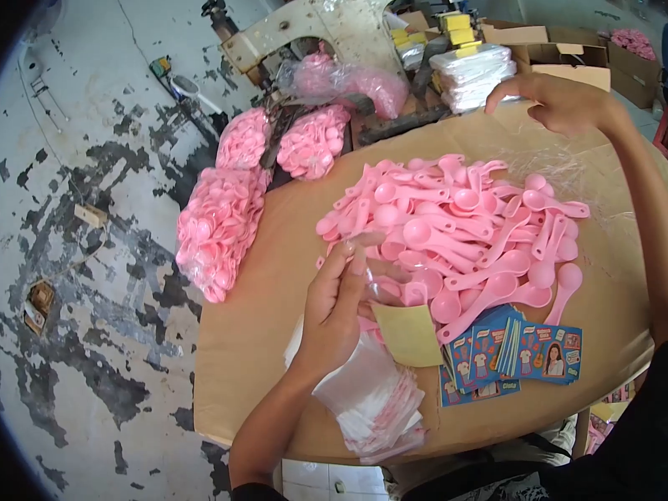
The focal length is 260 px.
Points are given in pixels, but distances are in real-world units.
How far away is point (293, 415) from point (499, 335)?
24.5 centimetres

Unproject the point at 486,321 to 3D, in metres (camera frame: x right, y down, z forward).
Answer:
(0.167, 0.080, 0.240)

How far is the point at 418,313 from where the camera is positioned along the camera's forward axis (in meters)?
0.21

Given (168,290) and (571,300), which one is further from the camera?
(168,290)

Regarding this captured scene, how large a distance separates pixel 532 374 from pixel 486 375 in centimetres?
5.2

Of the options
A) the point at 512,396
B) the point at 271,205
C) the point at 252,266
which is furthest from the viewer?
the point at 271,205

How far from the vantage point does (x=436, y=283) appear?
0.29 metres

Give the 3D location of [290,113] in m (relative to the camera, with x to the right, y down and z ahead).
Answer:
(-0.163, -0.480, 0.804)

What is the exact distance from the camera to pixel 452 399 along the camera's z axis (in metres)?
0.23

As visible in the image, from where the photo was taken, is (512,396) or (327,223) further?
(327,223)

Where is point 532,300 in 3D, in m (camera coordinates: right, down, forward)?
(0.223, 0.059, 0.223)

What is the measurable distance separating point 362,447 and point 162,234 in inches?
44.30

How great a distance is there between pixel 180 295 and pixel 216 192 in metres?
0.70

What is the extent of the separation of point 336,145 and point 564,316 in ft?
1.83

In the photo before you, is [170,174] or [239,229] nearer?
[239,229]

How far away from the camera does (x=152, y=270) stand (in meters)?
0.87

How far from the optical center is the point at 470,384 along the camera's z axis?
213 millimetres

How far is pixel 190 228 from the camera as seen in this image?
44.5cm

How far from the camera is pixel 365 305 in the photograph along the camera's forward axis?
0.25 m

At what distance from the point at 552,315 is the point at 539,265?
6.2 centimetres

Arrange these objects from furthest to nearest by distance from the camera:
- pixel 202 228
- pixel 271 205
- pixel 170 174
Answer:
1. pixel 170 174
2. pixel 271 205
3. pixel 202 228

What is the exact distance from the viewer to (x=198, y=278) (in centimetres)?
49.2

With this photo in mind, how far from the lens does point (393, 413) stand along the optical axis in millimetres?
226
